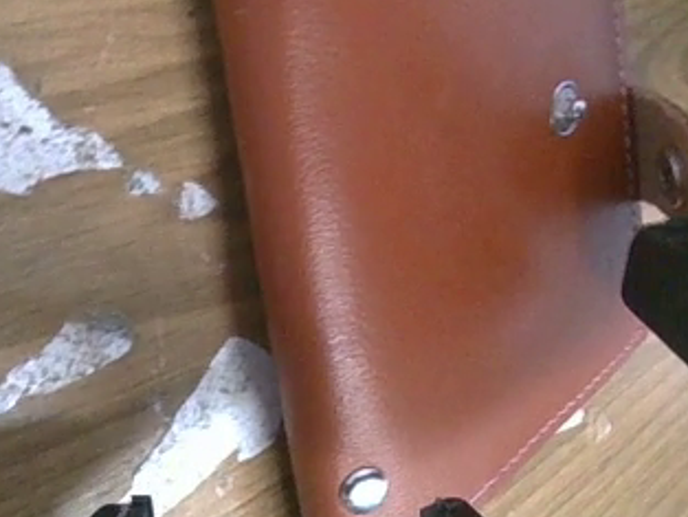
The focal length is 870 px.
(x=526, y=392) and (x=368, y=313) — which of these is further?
(x=526, y=392)

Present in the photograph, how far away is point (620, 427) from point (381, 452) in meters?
0.120

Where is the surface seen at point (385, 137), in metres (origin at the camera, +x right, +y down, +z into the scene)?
(0.005, -0.015, 0.110)

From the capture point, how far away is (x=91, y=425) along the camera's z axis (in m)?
0.099

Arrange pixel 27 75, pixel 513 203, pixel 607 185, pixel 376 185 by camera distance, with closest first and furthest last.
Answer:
pixel 27 75 → pixel 376 185 → pixel 513 203 → pixel 607 185

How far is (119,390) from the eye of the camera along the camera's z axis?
0.101 meters

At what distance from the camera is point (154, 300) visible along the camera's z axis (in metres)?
0.104

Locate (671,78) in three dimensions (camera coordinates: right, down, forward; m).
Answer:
(0.079, -0.044, 0.215)

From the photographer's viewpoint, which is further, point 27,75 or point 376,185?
point 376,185

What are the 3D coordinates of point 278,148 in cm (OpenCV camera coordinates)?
(-0.8, -1.3, 10.2)

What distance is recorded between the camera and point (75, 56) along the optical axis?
9.1cm

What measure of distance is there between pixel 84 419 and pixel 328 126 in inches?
1.76

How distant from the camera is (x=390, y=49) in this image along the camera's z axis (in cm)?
10.8

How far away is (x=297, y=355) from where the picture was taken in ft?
0.363

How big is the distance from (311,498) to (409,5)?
0.066 meters

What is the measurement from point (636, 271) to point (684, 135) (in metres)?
0.027

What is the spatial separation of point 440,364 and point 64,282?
0.055 metres

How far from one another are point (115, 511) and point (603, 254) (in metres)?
0.100

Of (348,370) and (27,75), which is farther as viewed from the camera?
(348,370)

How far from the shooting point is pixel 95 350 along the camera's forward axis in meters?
0.098

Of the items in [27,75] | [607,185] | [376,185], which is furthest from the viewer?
[607,185]

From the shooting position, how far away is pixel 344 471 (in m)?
0.115

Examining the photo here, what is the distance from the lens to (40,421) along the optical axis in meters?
0.094
